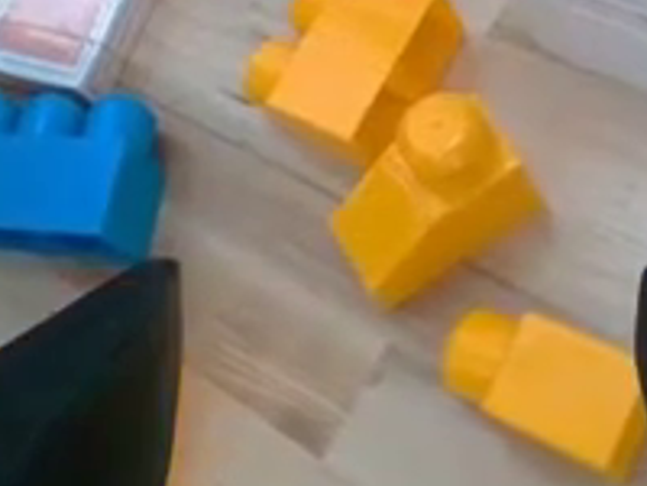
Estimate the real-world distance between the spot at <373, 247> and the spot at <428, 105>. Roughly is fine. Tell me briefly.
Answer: The estimated distance from the spot at <428, 105> to the spot at <373, 247> is 5 cm.
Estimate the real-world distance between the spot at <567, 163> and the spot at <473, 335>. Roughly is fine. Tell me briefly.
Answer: The estimated distance from the spot at <473, 335> to the spot at <567, 163> is 7 cm.
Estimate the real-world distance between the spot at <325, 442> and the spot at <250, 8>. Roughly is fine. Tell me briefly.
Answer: The estimated distance from the spot at <250, 8> to the spot at <325, 442> is 17 cm.
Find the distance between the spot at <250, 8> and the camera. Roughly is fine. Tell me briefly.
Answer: From the lens, the spot at <250, 8> is about 42 cm away.
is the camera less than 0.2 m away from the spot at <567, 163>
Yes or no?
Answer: no
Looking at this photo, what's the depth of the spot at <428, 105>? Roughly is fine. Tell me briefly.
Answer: The spot at <428, 105> has a depth from the camera of 31 cm.
